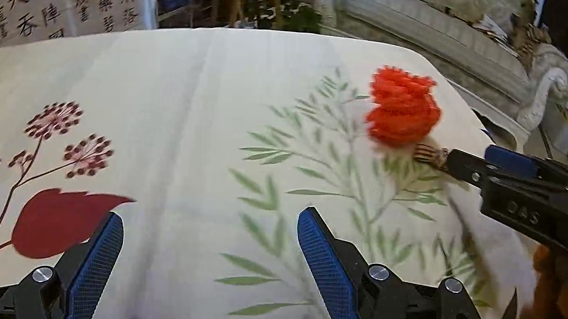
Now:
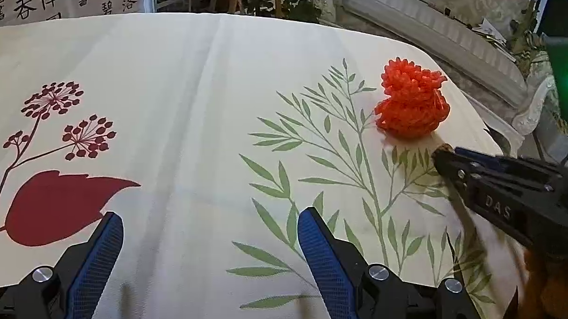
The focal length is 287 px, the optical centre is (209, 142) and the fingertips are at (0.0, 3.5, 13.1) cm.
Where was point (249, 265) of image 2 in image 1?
[237, 275]
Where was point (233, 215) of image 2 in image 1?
[221, 228]
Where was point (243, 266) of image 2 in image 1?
[231, 276]
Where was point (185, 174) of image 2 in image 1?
[177, 190]
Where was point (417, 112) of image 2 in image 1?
[407, 118]
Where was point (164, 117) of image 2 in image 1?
[158, 135]
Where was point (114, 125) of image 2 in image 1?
[111, 143]
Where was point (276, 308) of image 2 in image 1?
[263, 315]
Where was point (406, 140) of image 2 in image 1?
[398, 147]
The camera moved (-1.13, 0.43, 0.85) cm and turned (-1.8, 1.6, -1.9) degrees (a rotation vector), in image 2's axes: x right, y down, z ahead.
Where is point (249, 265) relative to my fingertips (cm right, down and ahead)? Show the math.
In image 1: (237, 275)
Lens distortion: small
With the camera's turn undone = (237, 275) rotated by (1.8, -1.6, 1.9) degrees = (224, 265)
Disparity in x = 224 − 249 = -25 px
Pixels from centre = 224 − 209 = 15 px
Depth = (focal length × move right − pixels from centre × move ahead) / disparity = (287 × (-1.13) − 15 × 0.85) / (-25) = (-324.31 − 12.75) / (-25) = -337.06 / (-25) = 13.5 cm
Right of the camera ≈ 2.0 cm
Down from the camera ≈ 6.2 cm
From the fingertips = (right, down, depth) − fingertips = (2.0, 6.2, 13.5) − (0.0, 3.5, 13.1) = (2.0, 2.7, 0.4) cm
If I closed now, would that point be between the fingertips? no
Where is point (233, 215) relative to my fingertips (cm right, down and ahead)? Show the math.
In image 1: (221, 228)
Lens distortion: small
With the camera's turn undone = (221, 228) rotated by (1.8, -1.6, 1.9) degrees = (210, 218)
Disparity in x = 210 − 233 = -23 px
Pixels from centre = 210 − 209 = 1 px
Depth = (focal length × move right − pixels from centre × move ahead) / disparity = (287 × (-1.13) − 1 × 0.85) / (-23) = (-324.31 − 0.85) / (-23) = -325.16 / (-23) = 14.1 cm
Right of the camera = (x − centre x) × depth / focal length = (233 − 209) × 14.1 / 287 = 1.2 cm
Down from the camera = (y − centre y) × depth / focal length = (215 − 142) × 14.1 / 287 = 3.6 cm
From the fingertips = (right, down, depth) − fingertips = (1.2, 3.6, 14.1) − (0.0, 3.5, 13.1) = (1.2, 0.1, 1.0) cm
If I closed now, would that point be between the fingertips? maybe
